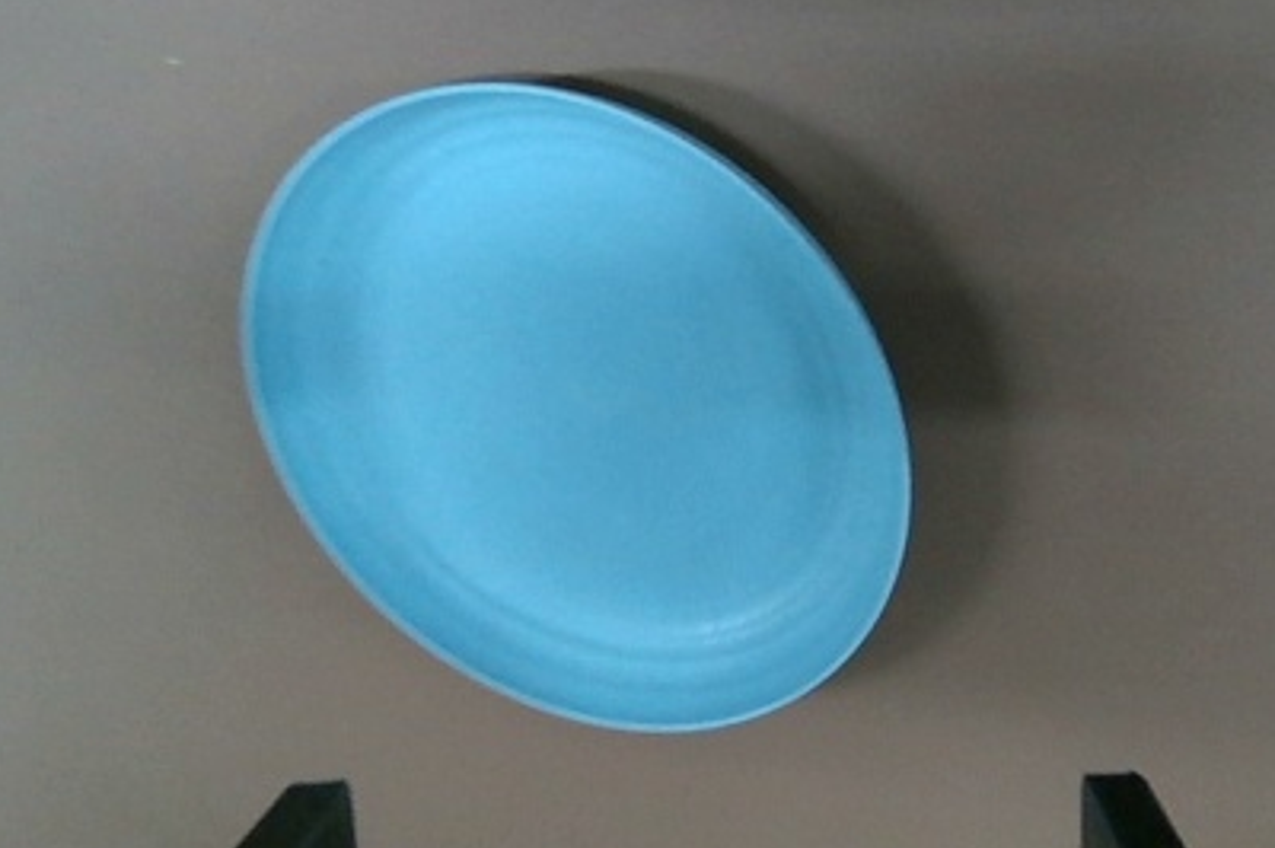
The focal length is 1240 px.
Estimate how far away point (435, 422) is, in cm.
37.9
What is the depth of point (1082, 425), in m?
0.318
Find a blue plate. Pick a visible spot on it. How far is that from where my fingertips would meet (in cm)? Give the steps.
Where the fingertips would meet: at (723, 792), depth ~ 16.4 cm
Blue plate: at (575, 400), depth ~ 36.1 cm
Forward = object depth - fingertip depth = 36.1 - 16.4 = 19.7 cm
Right of the fingertips ~ -5.6 cm
Down from the fingertips ~ -4.3 cm
Total distance = sqrt(forward**2 + right**2 + down**2) = sqrt(19.7**2 + (-5.6)**2 + (-4.3)**2) = 20.9 cm
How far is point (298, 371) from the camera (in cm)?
37.3
